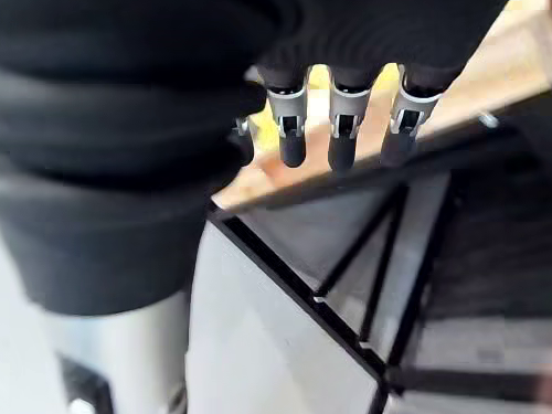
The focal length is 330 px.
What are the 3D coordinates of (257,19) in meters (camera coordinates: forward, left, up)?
(0.058, 0.003, 0.032)

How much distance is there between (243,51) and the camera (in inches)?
2.41

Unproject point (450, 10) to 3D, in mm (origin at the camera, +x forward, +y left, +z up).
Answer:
(66, -34, 38)

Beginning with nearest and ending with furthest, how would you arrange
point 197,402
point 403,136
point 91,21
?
point 91,21
point 403,136
point 197,402

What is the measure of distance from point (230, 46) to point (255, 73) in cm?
7.6

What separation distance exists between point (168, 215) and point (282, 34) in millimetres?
43

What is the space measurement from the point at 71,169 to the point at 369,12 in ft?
0.208

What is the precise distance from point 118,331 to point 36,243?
4.4 centimetres

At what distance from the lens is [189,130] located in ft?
0.208

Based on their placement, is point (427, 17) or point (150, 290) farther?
point (150, 290)

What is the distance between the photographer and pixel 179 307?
112 millimetres

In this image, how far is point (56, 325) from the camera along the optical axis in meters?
0.099

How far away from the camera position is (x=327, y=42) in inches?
2.80

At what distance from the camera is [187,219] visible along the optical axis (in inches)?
3.27

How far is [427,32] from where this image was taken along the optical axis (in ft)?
0.230

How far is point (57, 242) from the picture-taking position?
0.071 m

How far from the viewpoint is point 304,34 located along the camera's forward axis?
0.068 m

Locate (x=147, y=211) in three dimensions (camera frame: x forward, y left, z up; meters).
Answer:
(0.069, 0.026, -0.001)

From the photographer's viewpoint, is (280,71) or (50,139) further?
(280,71)

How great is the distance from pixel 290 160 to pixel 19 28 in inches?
5.81

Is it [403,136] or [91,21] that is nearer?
[91,21]

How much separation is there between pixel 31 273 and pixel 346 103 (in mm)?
124

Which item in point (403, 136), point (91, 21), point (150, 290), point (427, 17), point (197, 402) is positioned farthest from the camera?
point (197, 402)
